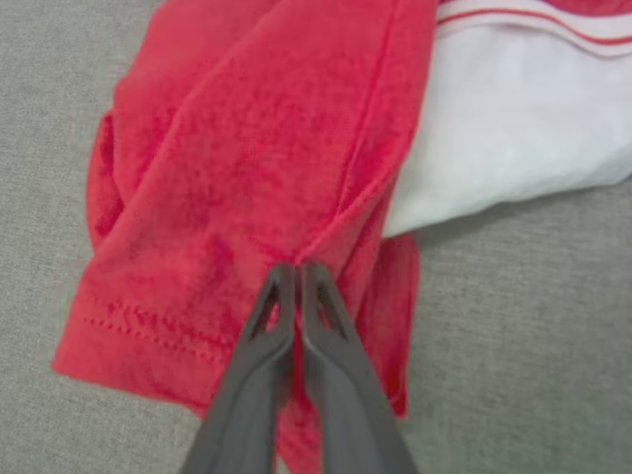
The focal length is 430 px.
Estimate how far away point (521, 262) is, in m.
0.132
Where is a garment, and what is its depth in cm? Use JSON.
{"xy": [262, 132], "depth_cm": 11.8}
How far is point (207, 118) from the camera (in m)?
0.119
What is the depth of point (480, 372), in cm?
12.8
